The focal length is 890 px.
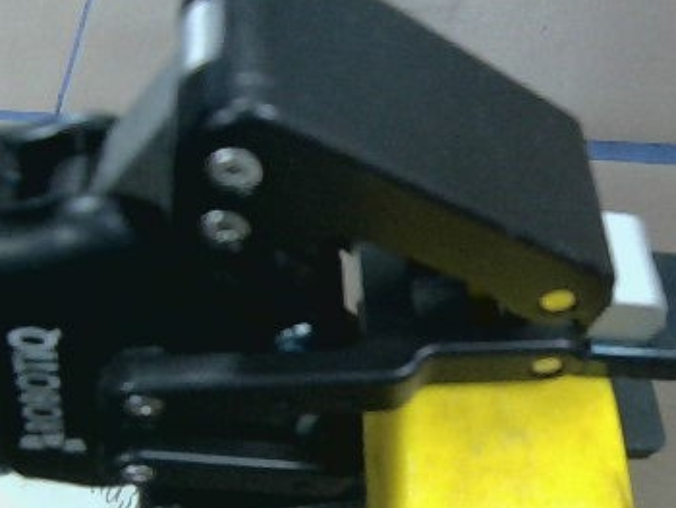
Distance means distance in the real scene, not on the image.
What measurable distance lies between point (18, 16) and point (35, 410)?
942 millimetres

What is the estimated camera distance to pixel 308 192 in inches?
3.75

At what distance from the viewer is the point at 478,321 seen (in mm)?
124

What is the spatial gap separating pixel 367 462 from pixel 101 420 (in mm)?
40

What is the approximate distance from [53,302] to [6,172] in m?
0.019

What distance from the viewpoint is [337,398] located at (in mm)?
124

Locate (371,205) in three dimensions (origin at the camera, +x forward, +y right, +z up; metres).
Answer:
(0.097, 0.004, 0.005)

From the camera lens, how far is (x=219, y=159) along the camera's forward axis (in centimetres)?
9.1

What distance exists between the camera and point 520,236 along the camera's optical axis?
102 mm

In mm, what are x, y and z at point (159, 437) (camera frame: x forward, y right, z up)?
(136, -27, -28)

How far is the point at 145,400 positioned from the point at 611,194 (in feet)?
1.100

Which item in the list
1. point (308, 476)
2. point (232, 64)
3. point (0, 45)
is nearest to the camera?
point (232, 64)

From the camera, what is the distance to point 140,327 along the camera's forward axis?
122 millimetres

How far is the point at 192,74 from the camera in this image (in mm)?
92

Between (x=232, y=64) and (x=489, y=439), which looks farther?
(x=489, y=439)

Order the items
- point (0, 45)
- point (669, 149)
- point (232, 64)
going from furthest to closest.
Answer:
point (0, 45) → point (669, 149) → point (232, 64)

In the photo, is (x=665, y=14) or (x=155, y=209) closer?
(x=155, y=209)

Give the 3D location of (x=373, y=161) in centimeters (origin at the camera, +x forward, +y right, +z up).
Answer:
(9.3, 0.4, 0.9)

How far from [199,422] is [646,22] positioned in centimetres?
37.0

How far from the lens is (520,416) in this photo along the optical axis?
129 millimetres

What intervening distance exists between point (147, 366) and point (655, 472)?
300 mm

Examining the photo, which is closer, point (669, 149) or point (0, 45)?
point (669, 149)

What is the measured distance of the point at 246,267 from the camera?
112mm
